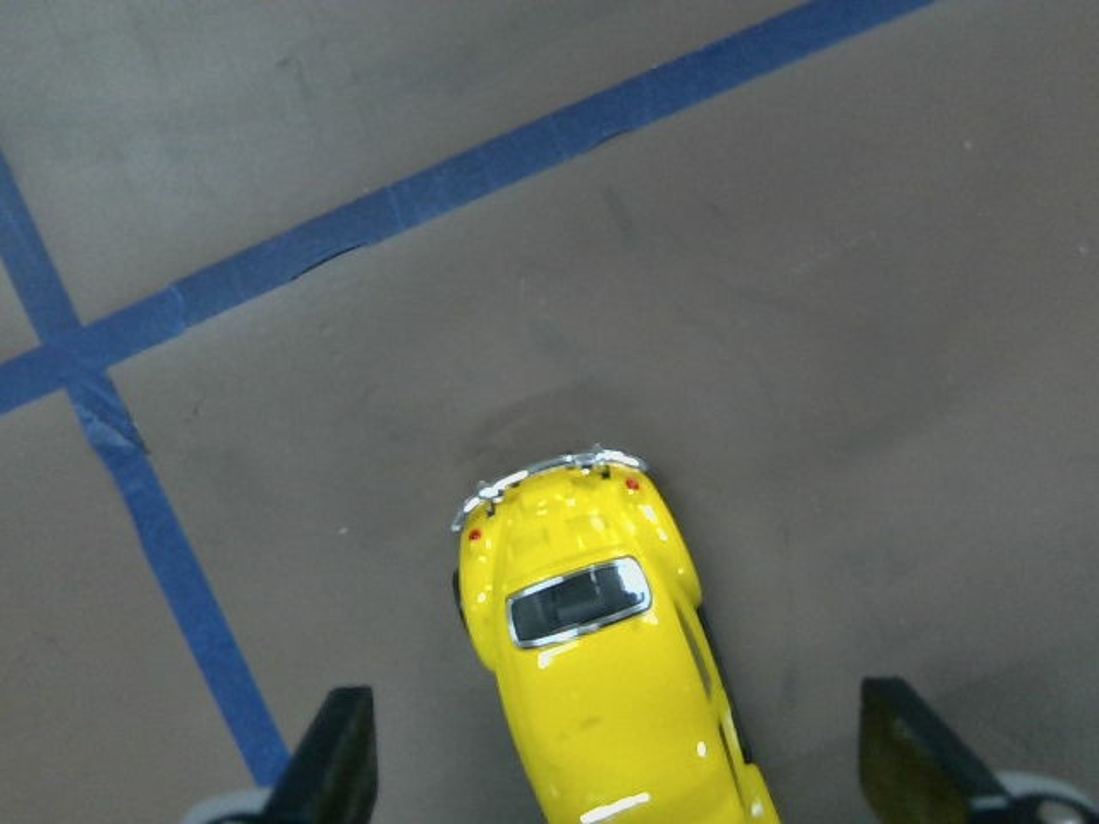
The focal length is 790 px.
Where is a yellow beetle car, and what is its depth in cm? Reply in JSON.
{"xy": [577, 593], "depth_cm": 14.7}
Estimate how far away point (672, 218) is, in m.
0.170
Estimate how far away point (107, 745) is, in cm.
18.1
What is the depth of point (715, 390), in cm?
17.3
